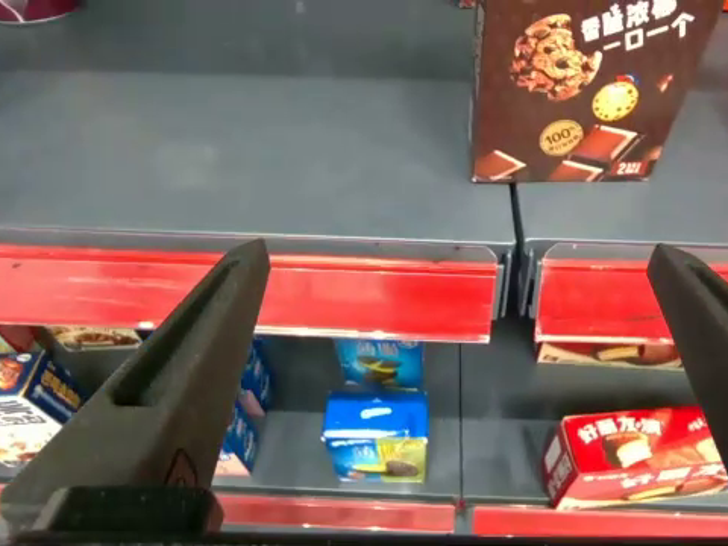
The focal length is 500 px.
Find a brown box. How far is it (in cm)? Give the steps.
Location: (589, 91)
Edges: (475, 91), (686, 91)
Size in pixels = 686 - 475 = 211 px
Physical size ≈ 9.1 cm
Distance from the camera = focal length · physical size / size in pixels = 500 · 9.1 / 211 = 21.6 cm
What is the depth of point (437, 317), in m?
0.233
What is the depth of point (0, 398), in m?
0.440
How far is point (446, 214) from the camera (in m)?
0.236
